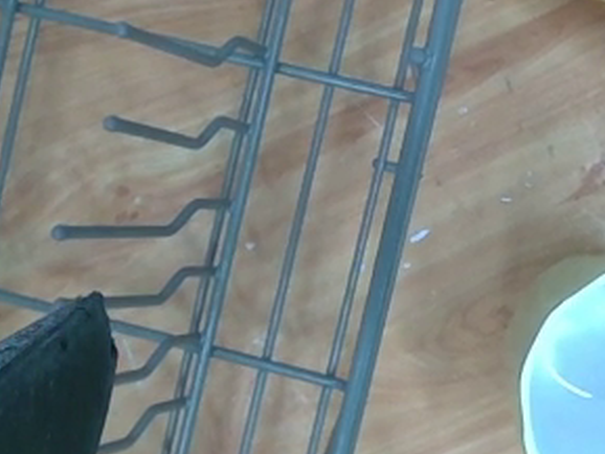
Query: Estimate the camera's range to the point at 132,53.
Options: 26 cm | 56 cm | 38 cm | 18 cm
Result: 38 cm
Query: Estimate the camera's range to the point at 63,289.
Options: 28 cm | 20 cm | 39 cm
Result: 39 cm
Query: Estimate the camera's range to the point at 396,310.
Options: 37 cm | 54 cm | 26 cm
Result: 37 cm
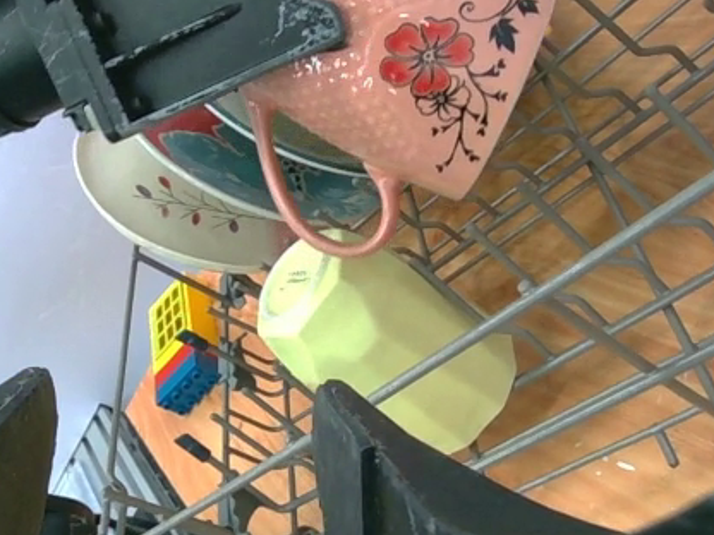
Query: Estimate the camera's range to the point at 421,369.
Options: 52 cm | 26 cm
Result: 26 cm
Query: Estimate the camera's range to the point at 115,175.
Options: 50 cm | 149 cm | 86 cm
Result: 50 cm
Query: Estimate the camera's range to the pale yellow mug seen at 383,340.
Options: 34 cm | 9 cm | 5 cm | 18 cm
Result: 34 cm
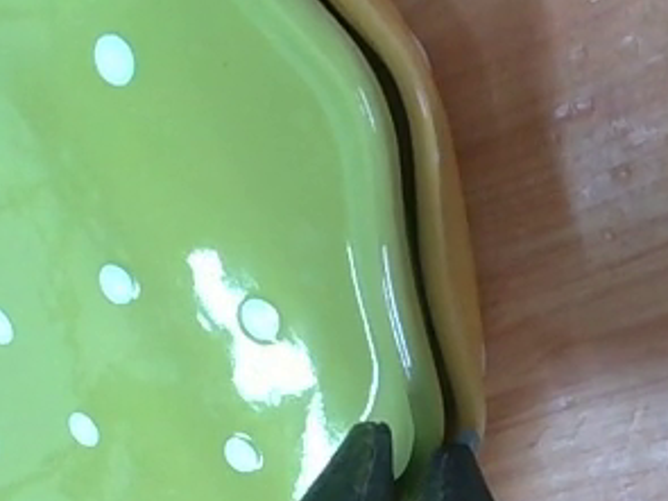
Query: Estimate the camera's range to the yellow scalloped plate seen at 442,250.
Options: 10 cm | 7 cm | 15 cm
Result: 15 cm
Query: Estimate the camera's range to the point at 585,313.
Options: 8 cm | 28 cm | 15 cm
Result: 15 cm
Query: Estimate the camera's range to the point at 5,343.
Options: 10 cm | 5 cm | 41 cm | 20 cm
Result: 20 cm
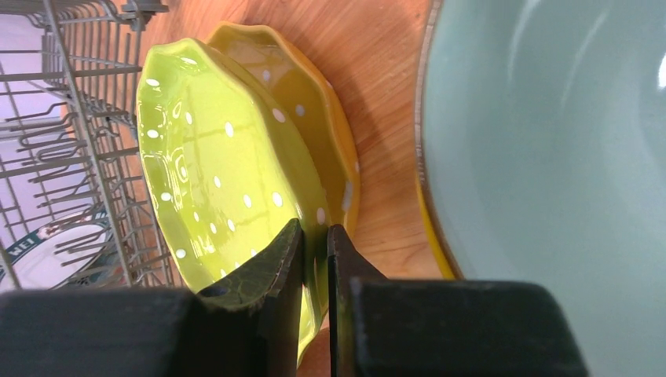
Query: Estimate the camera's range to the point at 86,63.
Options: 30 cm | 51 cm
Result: 51 cm
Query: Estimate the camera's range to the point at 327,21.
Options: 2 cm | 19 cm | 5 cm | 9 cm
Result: 19 cm
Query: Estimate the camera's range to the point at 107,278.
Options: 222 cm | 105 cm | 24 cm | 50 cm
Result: 50 cm
